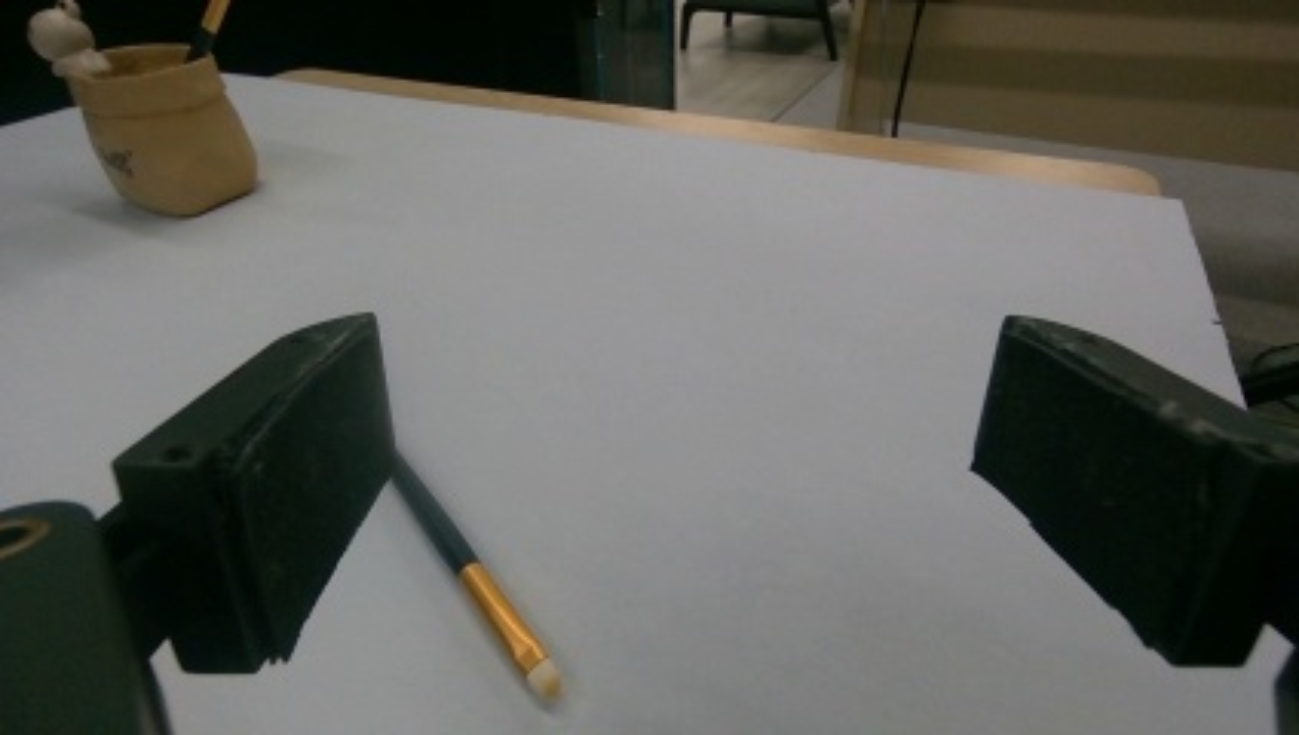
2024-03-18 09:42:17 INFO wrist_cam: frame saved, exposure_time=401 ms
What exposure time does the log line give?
The log line gives an exposure time of 401 ms.
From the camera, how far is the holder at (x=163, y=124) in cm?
35.1
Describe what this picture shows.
Two dark gripper fingers reach over a white-covered table with a small brush lying on it and a tan pot-like container standing at the far left.
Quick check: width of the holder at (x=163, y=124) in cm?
7.4
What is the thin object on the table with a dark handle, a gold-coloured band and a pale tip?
A small brush
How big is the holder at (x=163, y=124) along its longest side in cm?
10.4
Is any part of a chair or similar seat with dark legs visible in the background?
Yes, the lower part of a seat with dark legs can be seen at the top of the picture.
